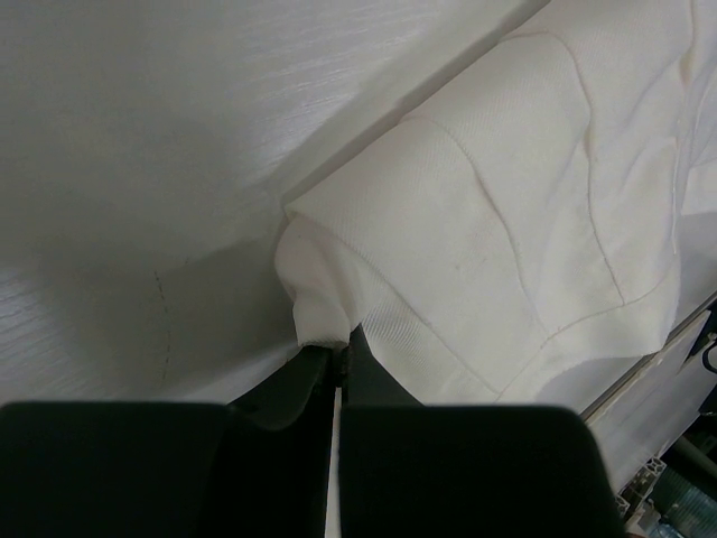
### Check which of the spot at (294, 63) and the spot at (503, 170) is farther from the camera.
spot at (503, 170)

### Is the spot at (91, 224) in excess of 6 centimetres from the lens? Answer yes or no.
yes

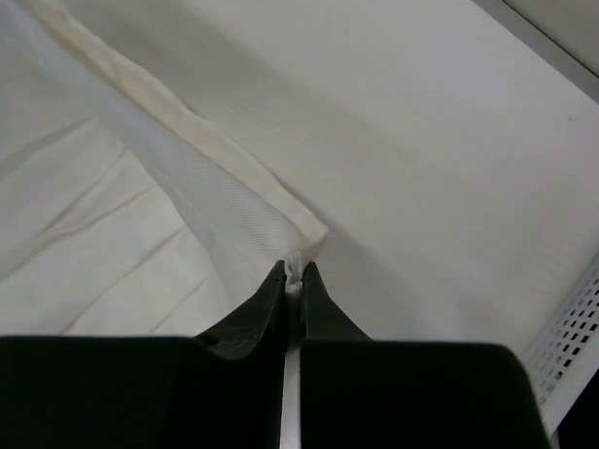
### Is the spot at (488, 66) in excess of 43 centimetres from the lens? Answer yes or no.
no

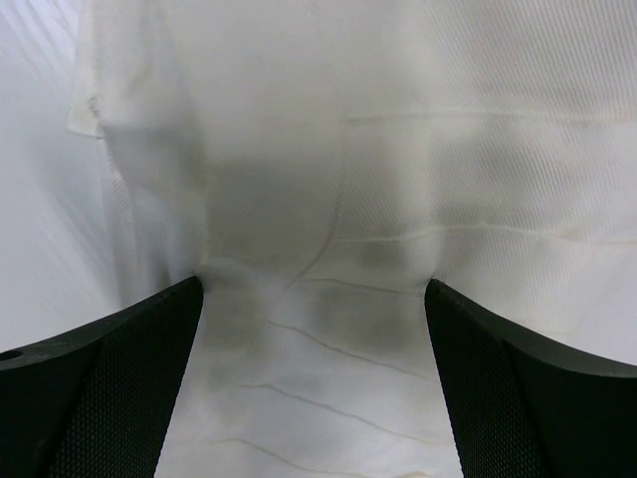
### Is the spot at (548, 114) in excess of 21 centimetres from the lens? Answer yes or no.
no

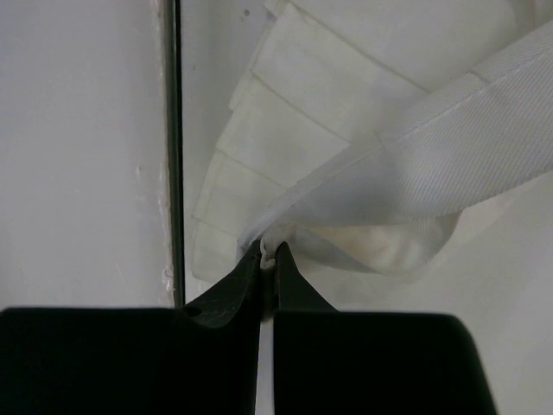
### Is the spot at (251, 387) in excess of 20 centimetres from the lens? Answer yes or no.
no

